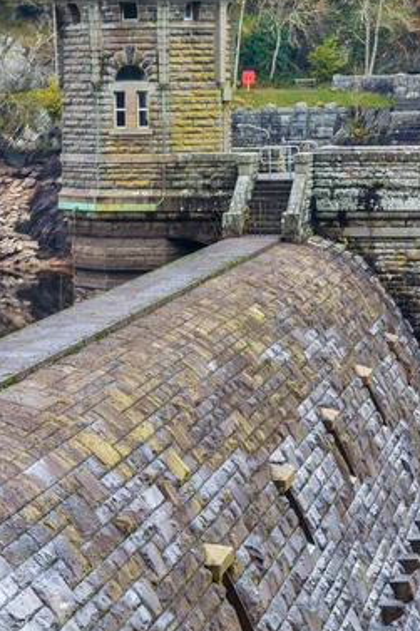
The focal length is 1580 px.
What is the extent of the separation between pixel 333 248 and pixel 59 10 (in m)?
9.25

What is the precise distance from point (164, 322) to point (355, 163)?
11436 millimetres

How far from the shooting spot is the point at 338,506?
19857 mm

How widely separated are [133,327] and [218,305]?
243cm

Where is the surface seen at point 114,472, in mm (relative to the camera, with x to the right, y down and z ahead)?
(-866, 1428, 14367)

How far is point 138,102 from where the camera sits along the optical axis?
114ft

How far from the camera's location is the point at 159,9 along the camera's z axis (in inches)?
1354

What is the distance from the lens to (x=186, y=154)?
3433cm

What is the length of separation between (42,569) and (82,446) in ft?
8.23

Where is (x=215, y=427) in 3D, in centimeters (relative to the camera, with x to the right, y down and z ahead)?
(6, 124, 1751)

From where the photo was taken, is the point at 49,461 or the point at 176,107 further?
the point at 176,107

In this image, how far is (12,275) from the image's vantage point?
7270 centimetres

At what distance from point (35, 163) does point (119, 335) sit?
6120 cm

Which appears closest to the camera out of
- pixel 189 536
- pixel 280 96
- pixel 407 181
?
pixel 189 536

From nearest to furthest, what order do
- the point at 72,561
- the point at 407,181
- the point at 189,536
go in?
the point at 72,561
the point at 189,536
the point at 407,181

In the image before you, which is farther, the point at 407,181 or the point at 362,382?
the point at 407,181

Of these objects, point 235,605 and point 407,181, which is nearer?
point 235,605

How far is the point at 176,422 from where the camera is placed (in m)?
16.6

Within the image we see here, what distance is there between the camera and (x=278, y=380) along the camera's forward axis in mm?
20763

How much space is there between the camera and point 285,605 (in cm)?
1621

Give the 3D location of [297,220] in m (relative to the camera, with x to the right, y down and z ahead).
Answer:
(1.64, -1.80, 29.78)

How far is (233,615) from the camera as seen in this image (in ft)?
48.2

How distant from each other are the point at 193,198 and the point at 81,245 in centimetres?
321
